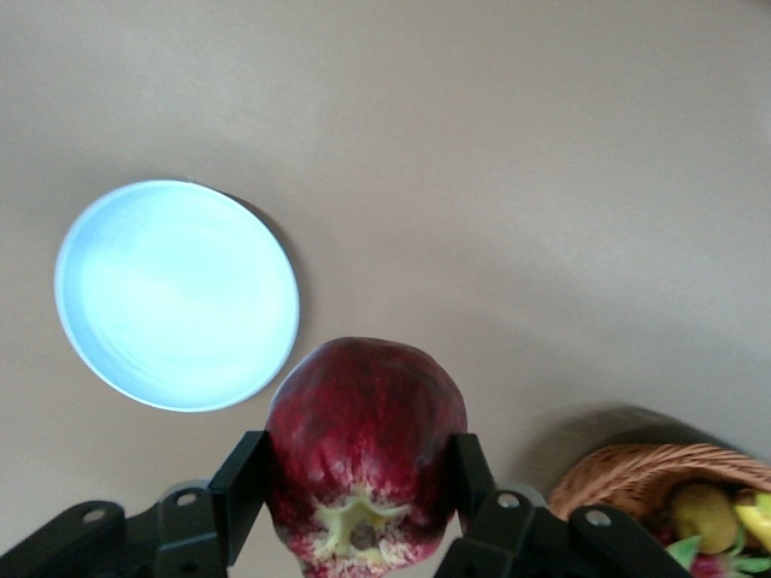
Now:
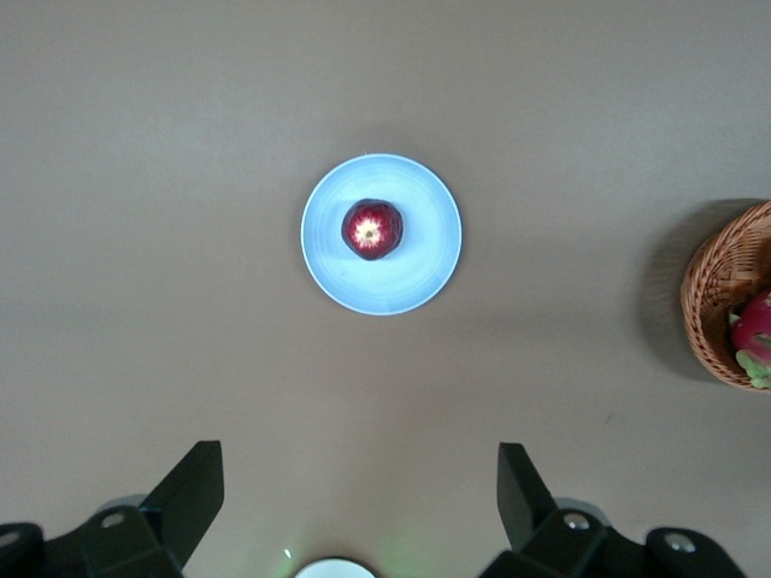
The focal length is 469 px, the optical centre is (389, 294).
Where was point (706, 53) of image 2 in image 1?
[686, 222]
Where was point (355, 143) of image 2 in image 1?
[189, 159]
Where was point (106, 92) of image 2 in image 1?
out of view
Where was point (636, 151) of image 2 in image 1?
[562, 309]
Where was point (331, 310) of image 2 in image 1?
[91, 370]
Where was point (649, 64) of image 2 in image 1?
[616, 208]
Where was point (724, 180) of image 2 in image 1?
[651, 381]
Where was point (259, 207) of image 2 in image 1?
[18, 195]
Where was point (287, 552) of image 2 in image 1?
out of view
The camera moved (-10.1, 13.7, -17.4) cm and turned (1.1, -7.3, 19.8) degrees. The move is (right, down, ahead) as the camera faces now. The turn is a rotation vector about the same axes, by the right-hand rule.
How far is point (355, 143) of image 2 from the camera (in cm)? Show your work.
Match in image 1: (189, 159)
Lens distortion: small
Without the rotation = (189, 159) rotated by (-1.1, 7.3, -19.8) degrees = (226, 237)
Disparity in x = 226 − 355 = -129 px
Pixels from centre = 226 − 389 = -163 px
Depth = (focal length × move right − pixels from centre × move ahead) ÷ disparity = (469 × (-10.1) − (-163) × (-17.4)) ÷ (-129) = (-4736.9 − 2836.2) ÷ (-129) = -7573.1 ÷ (-129) = 58.7 cm
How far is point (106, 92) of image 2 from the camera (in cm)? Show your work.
Match in image 1: out of view, so can't triangulate
Depth by eye ≈ 56.6 cm
